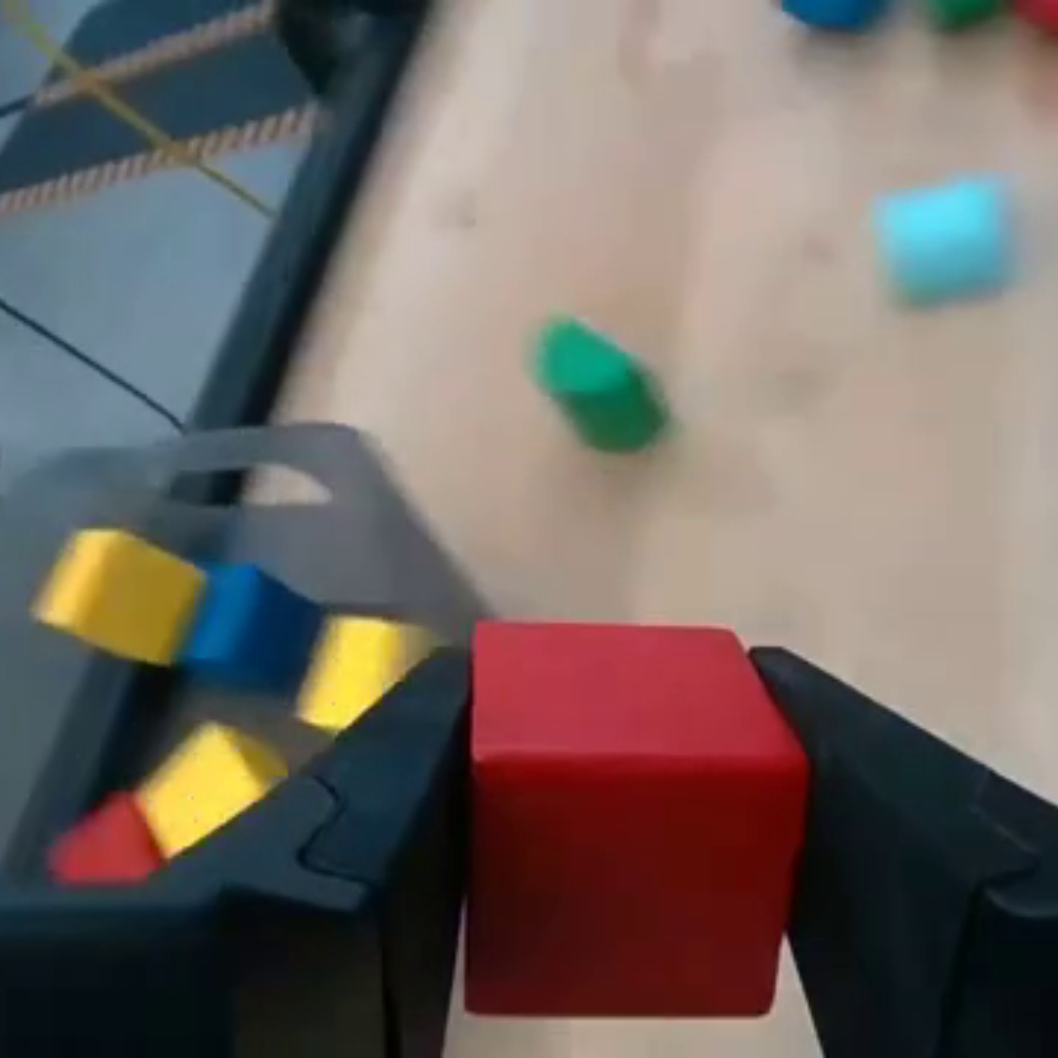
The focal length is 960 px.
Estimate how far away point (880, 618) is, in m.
0.23
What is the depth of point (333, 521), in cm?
26.4
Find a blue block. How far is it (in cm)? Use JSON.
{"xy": [944, 224], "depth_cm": 25.6}
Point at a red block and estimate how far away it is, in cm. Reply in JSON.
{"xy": [636, 753], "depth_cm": 8.0}
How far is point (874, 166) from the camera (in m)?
0.30
